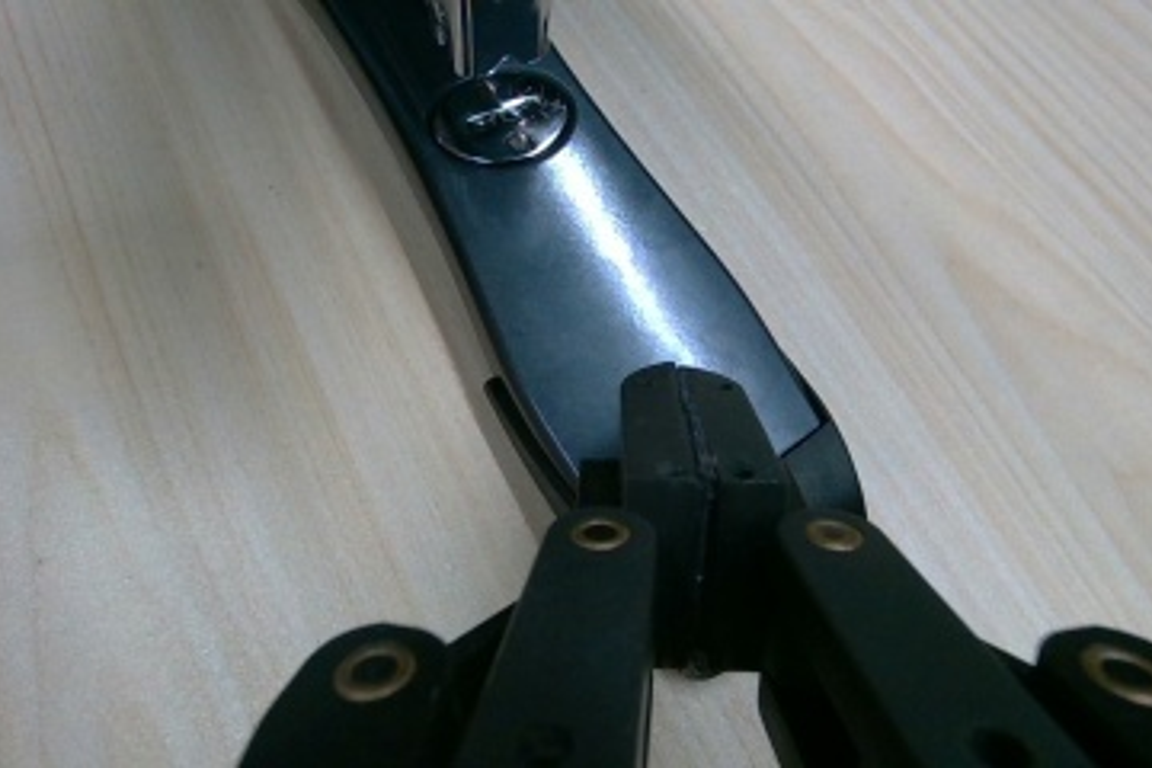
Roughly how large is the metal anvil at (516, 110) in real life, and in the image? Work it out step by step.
Real span ≈ 2.8 cm
Endpoints: (447, 148), (563, 86)
Span in pixels = √((563 − 447)² + (148 − 86)²) = 132 px
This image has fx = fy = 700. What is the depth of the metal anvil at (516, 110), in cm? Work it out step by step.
Distance from the camera = focal length × real span ÷ span in pixels = 700 × 2.8 ÷ 132 = 14.8 cm
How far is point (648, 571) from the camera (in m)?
0.065
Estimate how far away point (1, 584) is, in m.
0.108
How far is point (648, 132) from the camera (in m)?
0.161
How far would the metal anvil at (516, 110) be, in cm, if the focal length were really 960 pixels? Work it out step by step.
Distance from the camera = focal length × real span ÷ span in pixels = 960 × 2.8 ÷ 132 = 20.4 cm
